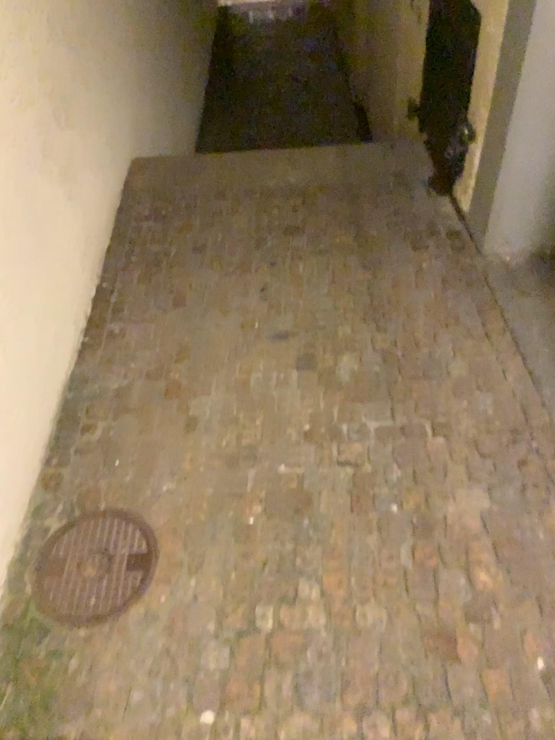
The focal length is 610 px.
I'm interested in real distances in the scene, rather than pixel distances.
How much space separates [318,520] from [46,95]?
1434 millimetres

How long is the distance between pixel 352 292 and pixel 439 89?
3.32ft

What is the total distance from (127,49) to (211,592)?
8.48 feet

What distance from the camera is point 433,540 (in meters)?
1.40

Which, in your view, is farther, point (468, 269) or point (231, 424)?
point (468, 269)

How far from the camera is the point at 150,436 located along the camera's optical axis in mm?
1684

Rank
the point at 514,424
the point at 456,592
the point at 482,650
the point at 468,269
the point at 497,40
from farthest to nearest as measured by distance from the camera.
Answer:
the point at 468,269 > the point at 497,40 > the point at 514,424 > the point at 456,592 > the point at 482,650

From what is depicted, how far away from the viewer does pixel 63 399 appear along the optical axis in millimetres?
1777

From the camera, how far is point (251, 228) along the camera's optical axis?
2.33 meters

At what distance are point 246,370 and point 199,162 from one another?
131cm

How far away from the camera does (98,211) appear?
2240 millimetres

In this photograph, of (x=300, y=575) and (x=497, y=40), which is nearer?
(x=300, y=575)

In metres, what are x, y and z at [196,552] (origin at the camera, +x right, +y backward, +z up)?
(-0.19, -1.44, -0.45)

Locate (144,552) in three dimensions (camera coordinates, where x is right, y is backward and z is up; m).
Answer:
(-0.31, -1.45, -0.45)

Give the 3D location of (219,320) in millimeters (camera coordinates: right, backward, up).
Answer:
(-184, -1979, 135)

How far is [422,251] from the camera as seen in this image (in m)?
2.15

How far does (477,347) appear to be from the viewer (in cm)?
180

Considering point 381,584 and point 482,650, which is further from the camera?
point 381,584

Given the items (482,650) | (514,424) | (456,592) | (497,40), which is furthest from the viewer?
(497,40)

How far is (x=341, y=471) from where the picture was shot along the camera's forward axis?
1.55 metres

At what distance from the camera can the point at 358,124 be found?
188 inches

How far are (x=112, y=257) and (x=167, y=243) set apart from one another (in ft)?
0.69

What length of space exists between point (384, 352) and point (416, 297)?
27 centimetres
